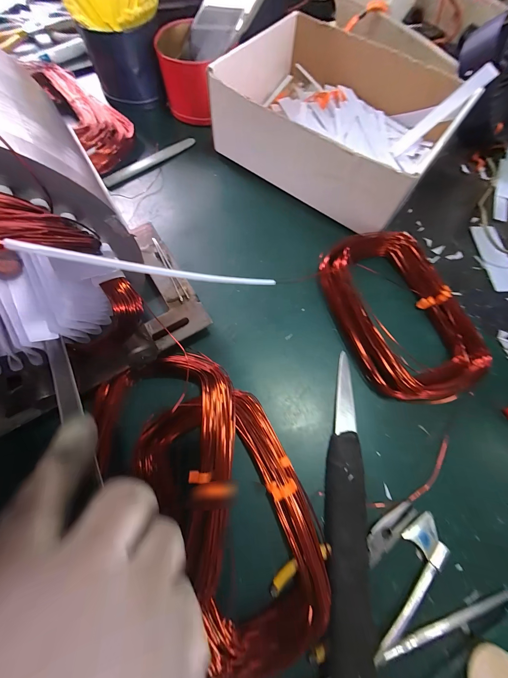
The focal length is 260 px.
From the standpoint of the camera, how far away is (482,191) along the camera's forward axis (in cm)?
33.1

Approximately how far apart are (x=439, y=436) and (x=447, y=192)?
310mm

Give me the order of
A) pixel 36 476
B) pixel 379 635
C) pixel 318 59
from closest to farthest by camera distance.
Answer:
pixel 36 476 < pixel 379 635 < pixel 318 59

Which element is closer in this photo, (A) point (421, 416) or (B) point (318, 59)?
(A) point (421, 416)

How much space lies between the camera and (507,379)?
247 millimetres

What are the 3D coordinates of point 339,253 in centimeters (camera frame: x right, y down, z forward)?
(9.2, -9.1, 27.4)

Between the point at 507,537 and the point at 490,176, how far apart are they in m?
0.417

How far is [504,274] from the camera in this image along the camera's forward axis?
0.288 meters

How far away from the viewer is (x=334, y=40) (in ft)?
1.042

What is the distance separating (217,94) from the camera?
275 mm

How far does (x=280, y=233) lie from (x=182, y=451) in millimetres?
265

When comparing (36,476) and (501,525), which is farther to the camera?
(501,525)

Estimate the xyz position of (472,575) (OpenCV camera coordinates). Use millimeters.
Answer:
(165, 179, 193)

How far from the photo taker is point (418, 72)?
0.296 m

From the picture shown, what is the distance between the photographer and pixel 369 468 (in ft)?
0.718

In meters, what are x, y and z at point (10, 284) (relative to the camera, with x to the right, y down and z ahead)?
(-0.170, -0.038, 0.178)

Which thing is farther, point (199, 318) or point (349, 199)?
point (349, 199)

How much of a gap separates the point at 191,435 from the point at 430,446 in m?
0.209

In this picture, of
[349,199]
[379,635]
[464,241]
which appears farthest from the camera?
[464,241]

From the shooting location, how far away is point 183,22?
1.104ft

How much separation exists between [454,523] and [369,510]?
67 millimetres

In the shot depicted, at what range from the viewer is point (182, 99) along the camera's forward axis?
1.119 feet

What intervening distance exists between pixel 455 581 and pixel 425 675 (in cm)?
6.1
